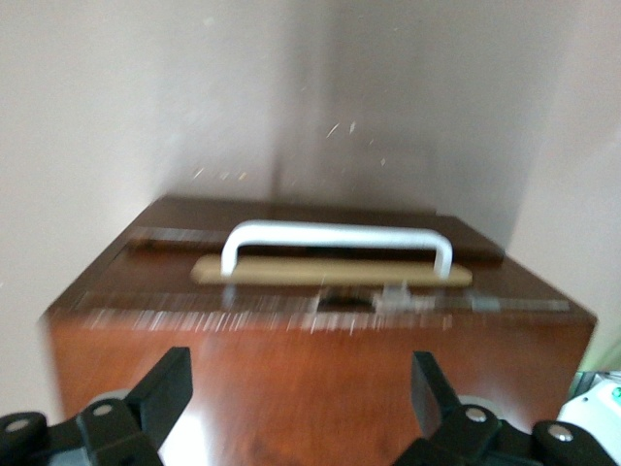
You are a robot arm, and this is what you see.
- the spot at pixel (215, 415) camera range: 24 cm.
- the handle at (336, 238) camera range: 26 cm.
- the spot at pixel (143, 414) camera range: 11 cm.
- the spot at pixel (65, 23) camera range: 33 cm.
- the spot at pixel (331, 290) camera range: 25 cm.
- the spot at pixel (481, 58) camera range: 38 cm.
